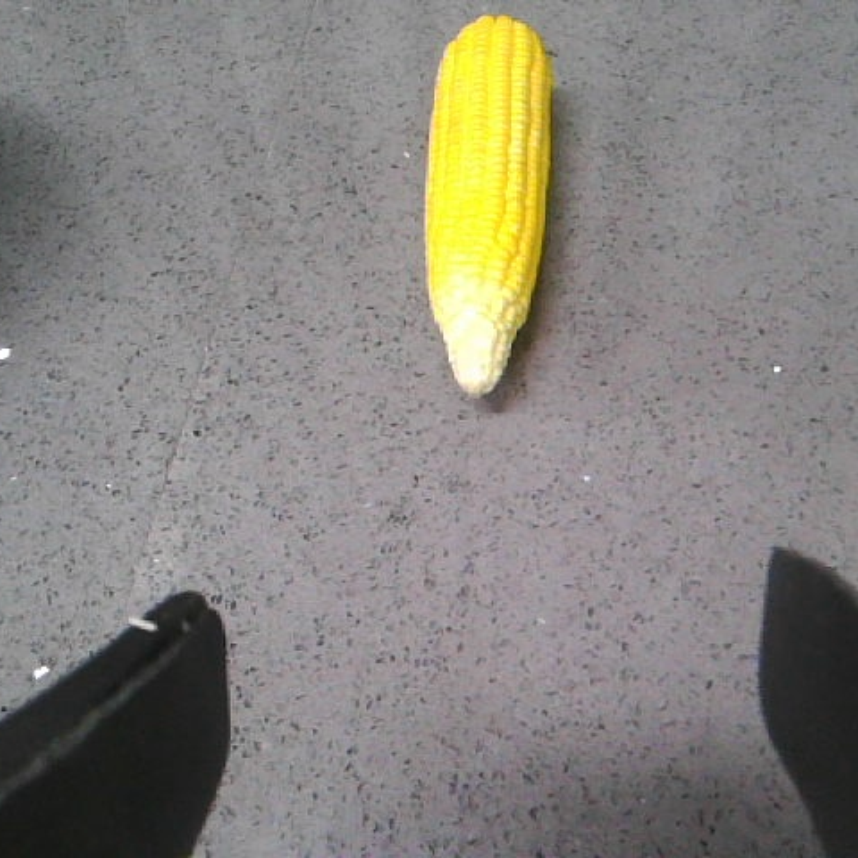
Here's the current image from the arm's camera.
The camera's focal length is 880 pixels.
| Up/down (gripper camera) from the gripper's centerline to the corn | Up |
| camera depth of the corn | 0.342 m |
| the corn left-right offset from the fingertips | 0.002 m left |
